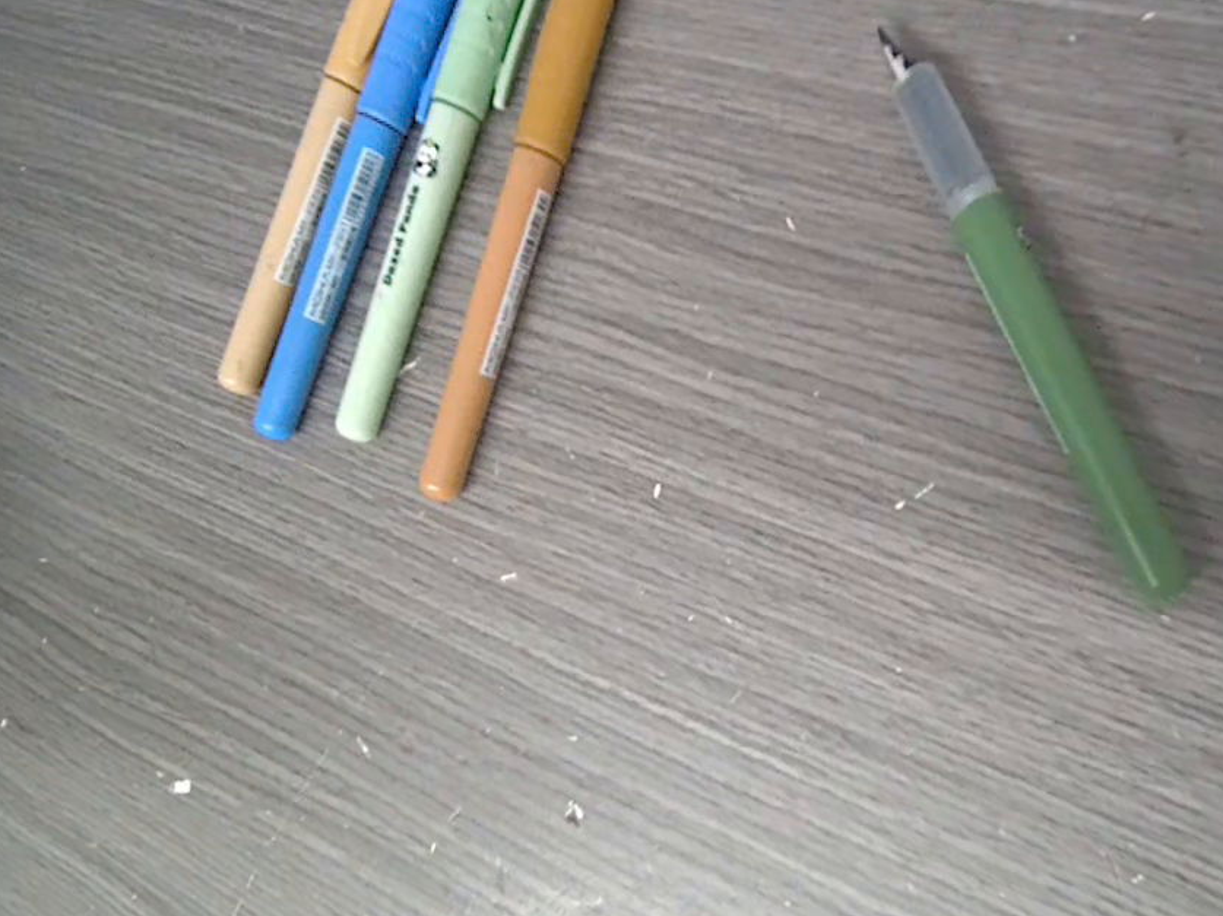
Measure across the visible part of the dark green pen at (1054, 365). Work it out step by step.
True size ≈ 12.0 cm
Opposite edges: (890, 38), (1171, 599)
Apparent size = √((1171 - 890)² + (599 - 38)²) = 627 px
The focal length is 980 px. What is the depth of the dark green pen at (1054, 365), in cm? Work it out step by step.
Distance from the camera = focal length × true size / apparent size = 980 × 12.0 / 627 = 18.8 cm
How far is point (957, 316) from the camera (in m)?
0.204
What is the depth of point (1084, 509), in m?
0.192
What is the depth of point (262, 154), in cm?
27.3
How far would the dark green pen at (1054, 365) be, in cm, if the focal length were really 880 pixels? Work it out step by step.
Distance from the camera = focal length × true size / apparent size = 880 × 12.0 / 627 = 16.8 cm
